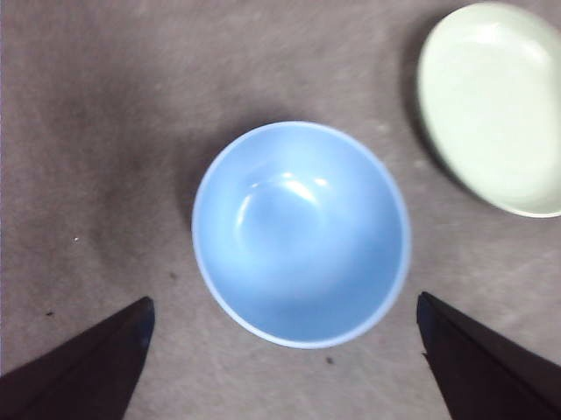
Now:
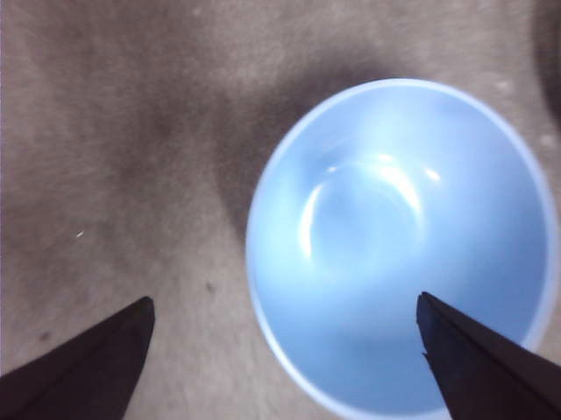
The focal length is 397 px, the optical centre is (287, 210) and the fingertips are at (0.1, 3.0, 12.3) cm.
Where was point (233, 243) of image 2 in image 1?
[189, 243]
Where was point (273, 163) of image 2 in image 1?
[206, 181]
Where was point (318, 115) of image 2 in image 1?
[237, 146]
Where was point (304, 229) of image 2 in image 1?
[238, 227]
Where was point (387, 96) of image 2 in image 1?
[285, 133]
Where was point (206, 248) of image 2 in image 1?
[169, 247]
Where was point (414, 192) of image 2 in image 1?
[316, 200]
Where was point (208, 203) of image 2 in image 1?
[169, 215]
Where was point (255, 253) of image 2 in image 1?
[202, 246]
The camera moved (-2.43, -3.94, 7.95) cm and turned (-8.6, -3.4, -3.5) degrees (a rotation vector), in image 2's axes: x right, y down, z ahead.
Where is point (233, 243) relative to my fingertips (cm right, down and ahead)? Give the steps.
Same point in image 1: (189, 243)
Lens distortion: small
Corrected for the turn = (189, 243) rotated by (8.6, 3.4, 3.5) degrees = (214, 178)
Parallax in y = 178 - 243 = -65 px
Pixels from centre = 178 - 210 = -32 px
Depth = (focal length · move down - pixels from centre · move ahead) / parallax = (397 · (-3.94) - (-32) · 7.95) / (-65) = (-1564.18 - (-254.4)) / (-65) = -1309.78 / (-65) = 20.2 cm
Right of the camera = (x - centre x) · depth / focal length = (233 - 287) · 20.2 / 397 = -2.7 cm
Down from the camera = (y - centre y) · depth / focal length = (243 - 210) · 20.2 / 397 = 1.7 cm
Offset = (right, down, depth) - fingertips = (-2.7, 1.7, 20.2) - (0.1, 3.0, 12.3) = (-2.8, -1.3, 7.9) cm
Between the fingers? no
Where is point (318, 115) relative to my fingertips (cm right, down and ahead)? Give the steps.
Same point in image 1: (237, 146)
Lens distortion: small
Corrected for the turn = (237, 146) rotated by (8.6, 3.4, 3.5) degrees = (265, 81)
Parallax in x = 265 - 318 = -53 px
Pixels from centre = 265 - 287 = -22 px
Depth = (focal length · move right - pixels from centre · move ahead) / parallax = (397 · (-2.43) - (-22) · 7.95) / (-53) = (-964.71 - (-174.9)) / (-53) = -789.81 / (-53) = 14.9 cm
Right of the camera = (x - centre x) · depth / focal length = (318 - 287) · 14.9 / 397 = 1.2 cm
Down from the camera = (y - centre y) · depth / focal length = (115 - 210) · 14.9 / 397 = -3.6 cm
Offset = (right, down, depth) - fingertips = (1.2, -3.6, 14.9) - (0.1, 3.0, 12.3) = (1.1, -6.6, 2.6) cm
Between the fingers? no
